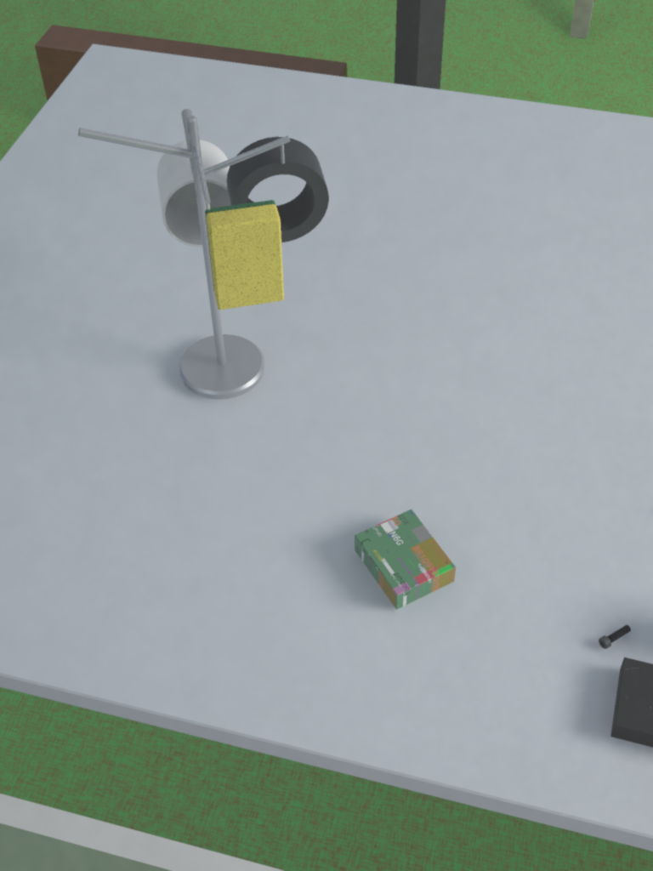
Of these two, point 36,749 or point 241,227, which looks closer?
point 241,227

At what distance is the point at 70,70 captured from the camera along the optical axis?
322.7 centimetres

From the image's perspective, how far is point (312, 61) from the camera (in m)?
3.107

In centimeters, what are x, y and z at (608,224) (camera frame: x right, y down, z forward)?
(39.8, -29.8, 157.4)

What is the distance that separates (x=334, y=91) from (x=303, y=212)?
637mm

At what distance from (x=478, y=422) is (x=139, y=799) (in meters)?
1.087

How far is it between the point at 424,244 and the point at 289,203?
0.324 metres

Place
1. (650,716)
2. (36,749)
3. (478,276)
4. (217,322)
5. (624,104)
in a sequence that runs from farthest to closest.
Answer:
(624,104)
(36,749)
(478,276)
(217,322)
(650,716)

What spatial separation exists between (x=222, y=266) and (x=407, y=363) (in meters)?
0.378

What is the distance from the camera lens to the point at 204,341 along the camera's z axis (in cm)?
140.9

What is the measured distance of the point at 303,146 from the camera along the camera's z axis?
1.222 m

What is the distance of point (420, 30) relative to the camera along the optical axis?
8.323 ft

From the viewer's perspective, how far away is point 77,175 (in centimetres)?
167.2

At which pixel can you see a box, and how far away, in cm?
[404,559], 116.6 cm

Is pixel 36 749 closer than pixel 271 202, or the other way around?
pixel 271 202

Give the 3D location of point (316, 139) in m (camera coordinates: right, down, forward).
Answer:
(-0.015, -0.458, 1.725)

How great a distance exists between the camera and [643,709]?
1.053 metres

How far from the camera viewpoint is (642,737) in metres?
1.044
